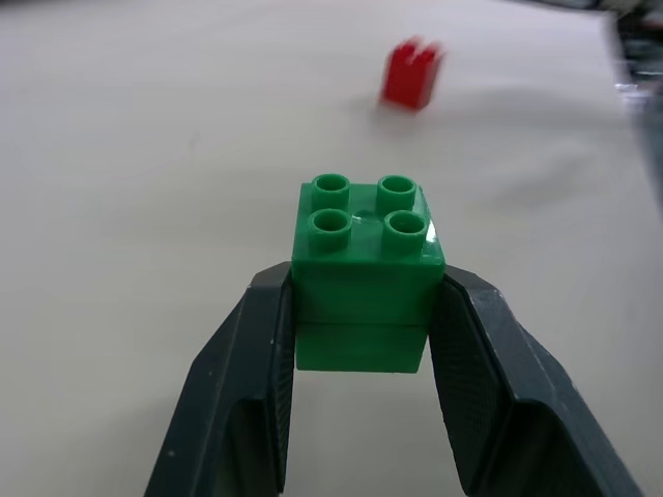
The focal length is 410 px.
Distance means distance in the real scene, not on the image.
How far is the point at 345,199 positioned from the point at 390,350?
0.037m

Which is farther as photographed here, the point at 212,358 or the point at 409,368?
the point at 409,368

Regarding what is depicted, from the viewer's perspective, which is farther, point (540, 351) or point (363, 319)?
point (363, 319)

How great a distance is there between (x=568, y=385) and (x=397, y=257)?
0.123ft

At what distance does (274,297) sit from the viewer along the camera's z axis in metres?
0.077

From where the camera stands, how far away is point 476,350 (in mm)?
67

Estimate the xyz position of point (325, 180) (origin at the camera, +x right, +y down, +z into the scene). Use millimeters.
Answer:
(-1, -17, 101)

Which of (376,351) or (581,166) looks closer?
(376,351)

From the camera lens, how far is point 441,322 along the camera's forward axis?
86 mm

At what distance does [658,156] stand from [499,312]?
12.57 inches

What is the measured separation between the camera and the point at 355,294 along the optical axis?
88mm

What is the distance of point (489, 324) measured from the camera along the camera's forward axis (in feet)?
0.226

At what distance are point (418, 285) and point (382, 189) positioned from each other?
25 mm

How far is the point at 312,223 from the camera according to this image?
0.086 metres

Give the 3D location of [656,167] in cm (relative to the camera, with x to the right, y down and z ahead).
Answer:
(22.9, -5.9, 28.4)

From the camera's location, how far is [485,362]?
6.4 cm

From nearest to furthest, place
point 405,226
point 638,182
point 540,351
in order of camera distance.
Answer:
point 540,351
point 405,226
point 638,182

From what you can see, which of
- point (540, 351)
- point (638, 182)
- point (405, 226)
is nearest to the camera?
point (540, 351)

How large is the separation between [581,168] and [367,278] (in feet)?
0.838

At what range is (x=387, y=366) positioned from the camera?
9.7 centimetres

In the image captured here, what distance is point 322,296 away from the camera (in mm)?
89

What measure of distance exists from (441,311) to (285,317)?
0.109 ft

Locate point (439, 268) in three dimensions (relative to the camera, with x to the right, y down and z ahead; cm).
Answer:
(2.2, 0.4, 8.4)
